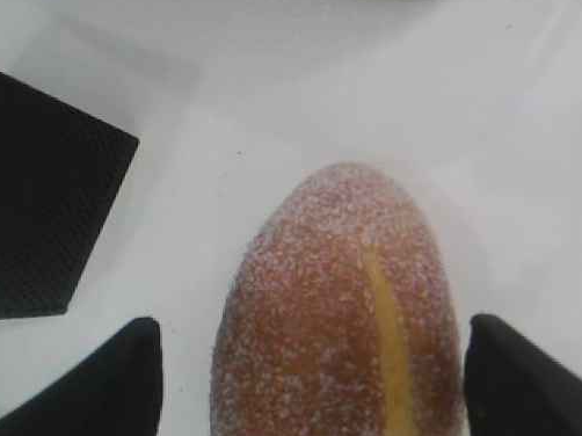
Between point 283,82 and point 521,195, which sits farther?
point 283,82

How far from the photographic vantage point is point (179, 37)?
0.212 metres

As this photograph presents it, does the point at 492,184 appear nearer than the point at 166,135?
Yes

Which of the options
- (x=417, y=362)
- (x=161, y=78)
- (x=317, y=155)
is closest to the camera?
(x=417, y=362)

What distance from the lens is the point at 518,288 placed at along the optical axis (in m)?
0.170

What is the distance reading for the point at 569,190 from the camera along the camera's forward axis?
169 mm

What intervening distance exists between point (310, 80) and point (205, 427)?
12.2 centimetres

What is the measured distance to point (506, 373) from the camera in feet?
0.321

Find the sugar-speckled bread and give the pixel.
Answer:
(336,341)

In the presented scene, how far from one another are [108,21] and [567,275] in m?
0.185

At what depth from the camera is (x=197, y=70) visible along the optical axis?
208 mm

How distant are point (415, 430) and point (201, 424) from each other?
99mm

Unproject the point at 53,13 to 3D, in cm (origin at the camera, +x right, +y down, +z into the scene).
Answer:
(-9.4, -8.1, 22.8)

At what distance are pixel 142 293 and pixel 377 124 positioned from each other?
101mm

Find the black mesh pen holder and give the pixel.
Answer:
[1,201]

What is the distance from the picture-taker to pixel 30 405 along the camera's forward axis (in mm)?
85

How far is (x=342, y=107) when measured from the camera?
0.192 m

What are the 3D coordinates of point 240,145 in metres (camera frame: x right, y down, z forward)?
(-0.018, -0.026, 0.200)

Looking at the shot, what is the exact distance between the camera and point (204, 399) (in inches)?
7.61
